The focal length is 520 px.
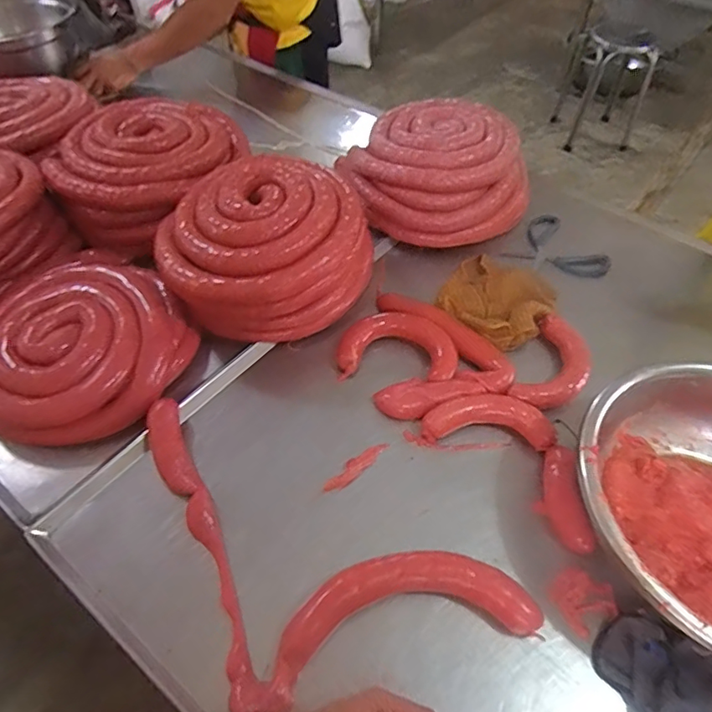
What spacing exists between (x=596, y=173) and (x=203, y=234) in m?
2.258

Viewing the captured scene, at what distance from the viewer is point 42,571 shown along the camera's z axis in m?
1.286

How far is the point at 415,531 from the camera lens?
2.043 ft

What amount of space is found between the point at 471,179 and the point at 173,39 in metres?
0.843

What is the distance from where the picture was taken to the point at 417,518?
63.1 cm

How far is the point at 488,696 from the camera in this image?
0.510 meters

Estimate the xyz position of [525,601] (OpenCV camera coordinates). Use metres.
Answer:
(0.181, 0.262, 0.543)

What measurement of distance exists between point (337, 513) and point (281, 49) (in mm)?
1204

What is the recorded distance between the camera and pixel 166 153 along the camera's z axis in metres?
0.864

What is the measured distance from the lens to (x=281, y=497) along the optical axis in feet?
2.134

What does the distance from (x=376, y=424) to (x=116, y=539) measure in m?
0.349

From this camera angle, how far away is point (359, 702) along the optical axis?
1.274ft

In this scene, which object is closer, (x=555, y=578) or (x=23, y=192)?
(x=555, y=578)

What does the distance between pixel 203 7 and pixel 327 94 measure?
343mm

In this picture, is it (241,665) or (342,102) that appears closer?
(241,665)

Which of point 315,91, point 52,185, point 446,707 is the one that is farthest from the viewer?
point 315,91

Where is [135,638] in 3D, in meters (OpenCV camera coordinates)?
(-0.235, 0.301, 0.536)

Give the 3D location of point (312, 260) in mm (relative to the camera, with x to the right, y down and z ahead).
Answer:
(-61, -132, 723)

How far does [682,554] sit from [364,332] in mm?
481

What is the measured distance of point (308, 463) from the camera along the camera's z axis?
0.678 meters

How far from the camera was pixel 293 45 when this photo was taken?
1333 millimetres

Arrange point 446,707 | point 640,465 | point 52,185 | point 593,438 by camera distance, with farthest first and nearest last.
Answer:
1. point 52,185
2. point 640,465
3. point 593,438
4. point 446,707

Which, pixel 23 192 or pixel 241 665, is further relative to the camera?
pixel 23 192
